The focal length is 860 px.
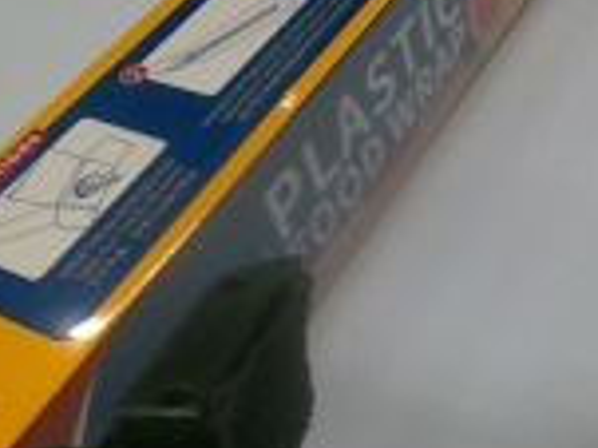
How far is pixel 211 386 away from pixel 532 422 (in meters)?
0.117

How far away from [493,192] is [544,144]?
0.072ft

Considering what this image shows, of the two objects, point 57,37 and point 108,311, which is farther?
point 57,37

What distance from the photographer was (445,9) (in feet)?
0.705

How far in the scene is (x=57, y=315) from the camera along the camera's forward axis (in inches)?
5.85

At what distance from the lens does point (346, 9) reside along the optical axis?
7.60 inches

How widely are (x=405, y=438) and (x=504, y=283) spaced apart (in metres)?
0.046

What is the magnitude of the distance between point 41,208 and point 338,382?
2.81 inches

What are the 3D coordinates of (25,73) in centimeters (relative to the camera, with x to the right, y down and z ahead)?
(-8.6, -4.8, 30.0)

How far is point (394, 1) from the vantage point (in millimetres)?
193

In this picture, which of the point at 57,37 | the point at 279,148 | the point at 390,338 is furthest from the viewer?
the point at 57,37

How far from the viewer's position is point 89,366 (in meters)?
0.143

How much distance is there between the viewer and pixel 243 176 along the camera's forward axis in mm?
164

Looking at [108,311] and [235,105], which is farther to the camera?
[235,105]

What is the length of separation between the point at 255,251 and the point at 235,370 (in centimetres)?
9.4

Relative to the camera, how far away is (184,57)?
0.630ft

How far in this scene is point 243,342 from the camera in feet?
0.271

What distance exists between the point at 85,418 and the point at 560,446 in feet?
0.301

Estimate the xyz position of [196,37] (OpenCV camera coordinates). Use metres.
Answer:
(-0.021, -0.040, 0.196)

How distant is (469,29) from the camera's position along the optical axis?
0.230 m

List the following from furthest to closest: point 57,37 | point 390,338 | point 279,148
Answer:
point 57,37
point 390,338
point 279,148

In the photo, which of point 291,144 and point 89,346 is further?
point 291,144

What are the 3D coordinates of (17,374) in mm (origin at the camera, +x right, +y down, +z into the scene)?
(-43, 24, 142)
